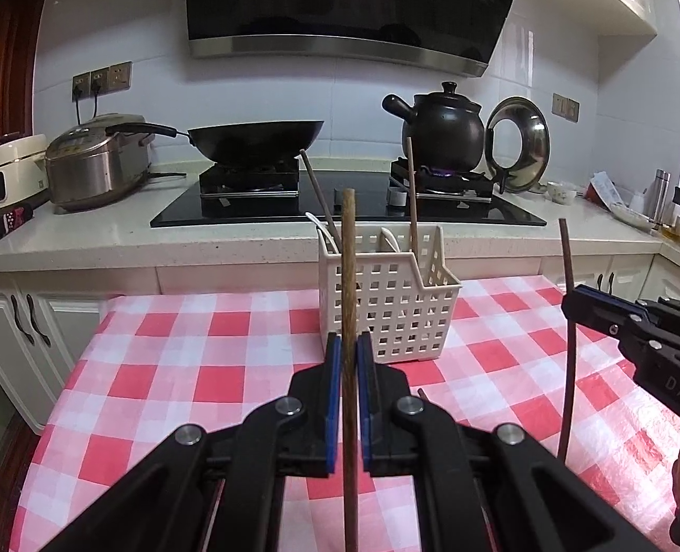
[request] Looking at this photo, what's the depth of the spot at pixel (92, 126)? I need it in millimetres. Return JSON.
[reply] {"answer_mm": 538}
[request] Looking at this photo, what's the depth of the spot at pixel (386, 24)? I need it in millimetres. Return JSON.
[reply] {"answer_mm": 689}
[request] Looking at this photo, what's the depth of the spot at pixel (295, 533)? I need it in millimetres. Return JSON.
[reply] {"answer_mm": 190}
